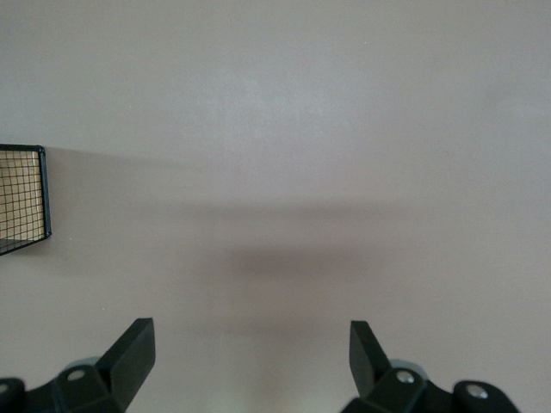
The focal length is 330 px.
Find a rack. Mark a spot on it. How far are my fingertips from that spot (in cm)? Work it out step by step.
Where the fingertips would meet: pixel (255, 329), depth ≈ 16.4 cm
Rack: pixel (23, 197), depth ≈ 53.3 cm
Forward = object depth - fingertip depth = 53.3 - 16.4 = 36.9 cm
Right of the fingertips ≈ -40.0 cm
Down from the fingertips ≈ -7.7 cm
Straight-line distance = √(forward² + right² + down²) = √(36.9² + (-40.0)² + (-7.7)²) = 55.0 cm
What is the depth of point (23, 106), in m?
0.54
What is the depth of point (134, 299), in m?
0.60
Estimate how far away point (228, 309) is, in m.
0.60
